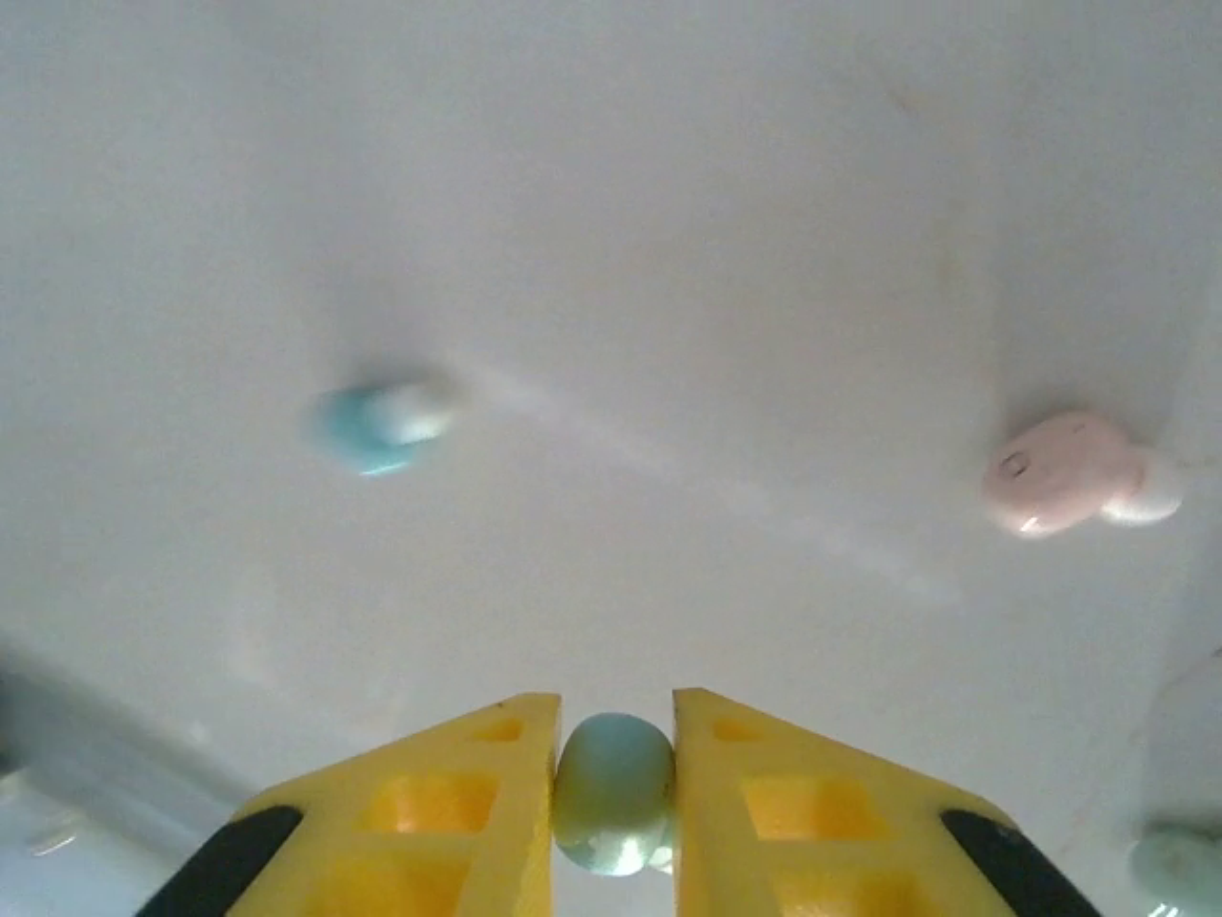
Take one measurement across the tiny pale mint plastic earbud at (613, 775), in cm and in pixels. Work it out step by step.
Physical size: about 1.8 cm
Opposite edges: (613, 713), (613, 875)
Size in pixels = 875 - 713 = 162 px
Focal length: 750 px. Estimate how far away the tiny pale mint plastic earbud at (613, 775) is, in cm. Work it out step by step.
Distance from the camera = focal length * physical size / size in pixels = 750 * 1.8 / 162 = 8.3 cm
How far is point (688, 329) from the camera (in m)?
0.132
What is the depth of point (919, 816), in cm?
6.2
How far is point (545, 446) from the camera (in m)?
0.152
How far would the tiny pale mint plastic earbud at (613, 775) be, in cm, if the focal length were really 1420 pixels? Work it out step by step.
Distance from the camera = focal length * physical size / size in pixels = 1420 * 1.8 / 162 = 15.8 cm
